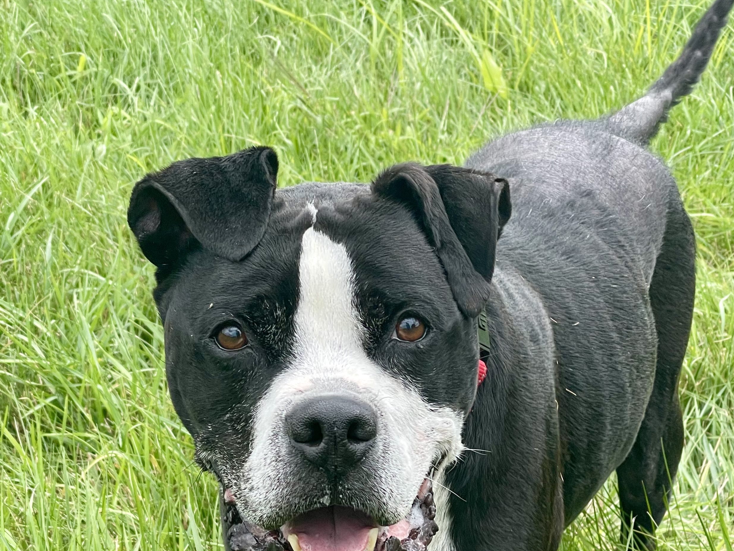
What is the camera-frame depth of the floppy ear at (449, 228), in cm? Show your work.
Edges: (381, 172), (482, 311)
True size parallel to the image plane ≈ 9.3 cm
Size in pixels = √((482 − 381)² + (311 − 172)²) = 172 px
Focal length ≈ 2220 px
Depth = focal length × true size / size in pixels = 2220 × 9.3 / 172 = 120.0 cm
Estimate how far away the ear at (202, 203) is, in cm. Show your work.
Edges: (128, 217), (276, 187)
True size parallel to the image plane ≈ 8.1 cm
Size in pixels = √((276 − 128)² + (217 − 187)²) = 151 px
Depth = focal length × true size / size in pixels = 2220 × 8.1 / 151 = 119.1 cm
